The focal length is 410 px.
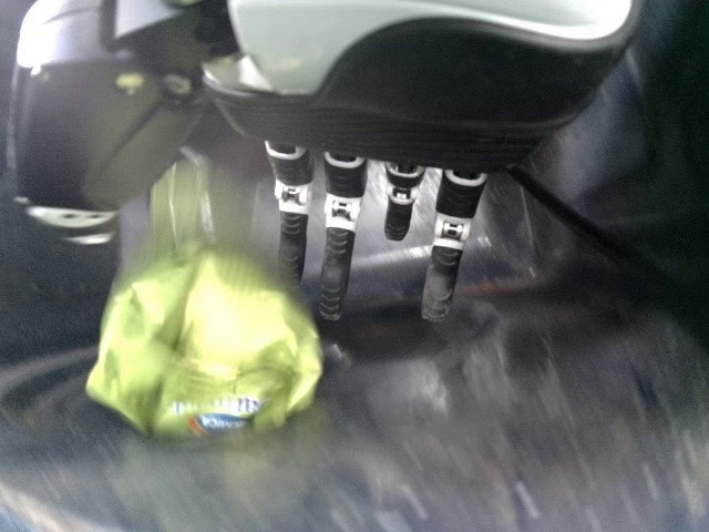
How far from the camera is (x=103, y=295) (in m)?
0.27

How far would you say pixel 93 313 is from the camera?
0.822 ft

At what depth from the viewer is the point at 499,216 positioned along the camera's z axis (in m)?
0.28

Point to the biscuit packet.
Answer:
(212, 345)

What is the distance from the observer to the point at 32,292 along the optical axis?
20.5 cm

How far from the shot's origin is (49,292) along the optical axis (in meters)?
0.22

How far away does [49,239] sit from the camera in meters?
0.22

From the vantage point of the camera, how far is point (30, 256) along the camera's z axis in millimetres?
207

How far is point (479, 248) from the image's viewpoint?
0.29 m
